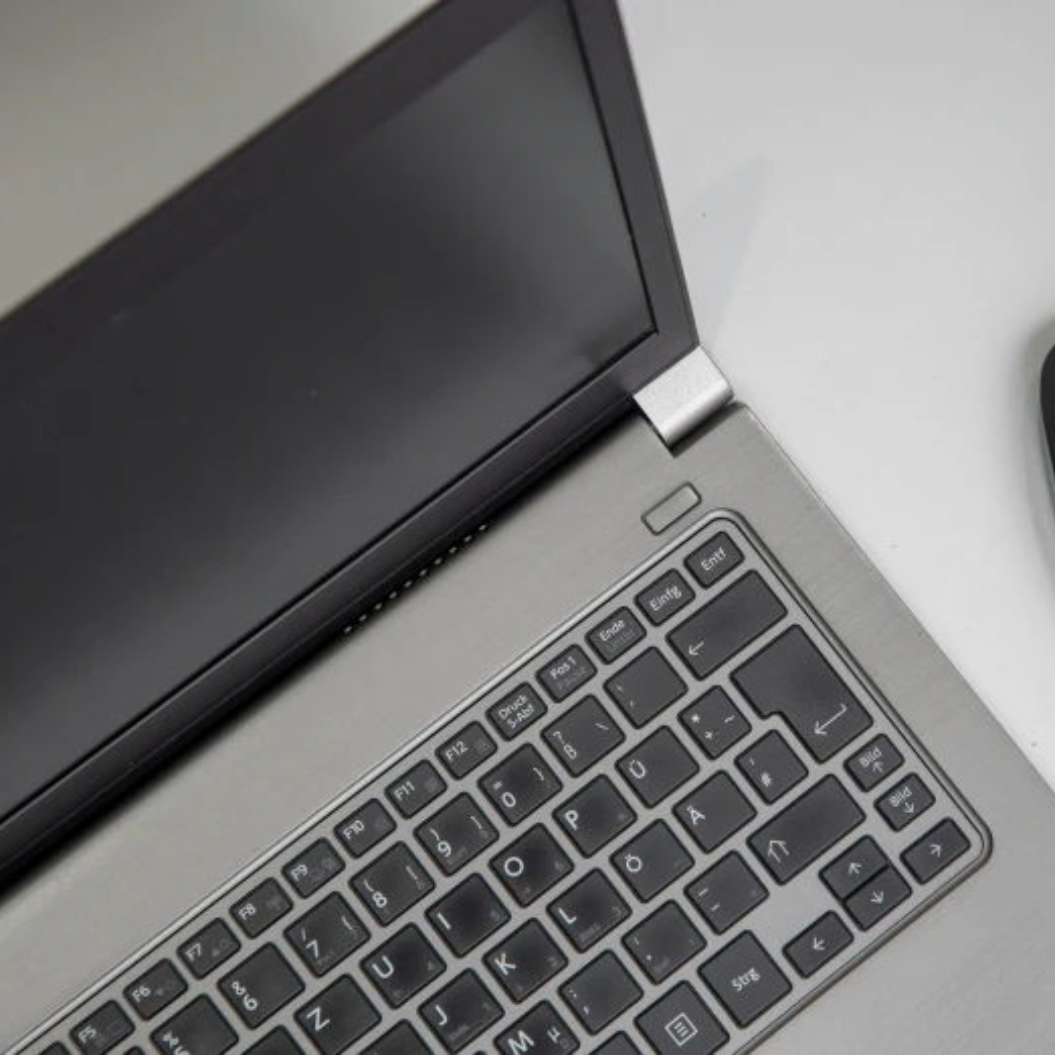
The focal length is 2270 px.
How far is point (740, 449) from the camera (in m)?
0.579
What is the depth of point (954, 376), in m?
0.601
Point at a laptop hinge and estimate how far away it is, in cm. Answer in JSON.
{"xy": [684, 397], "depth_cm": 57.6}
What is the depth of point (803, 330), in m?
0.606
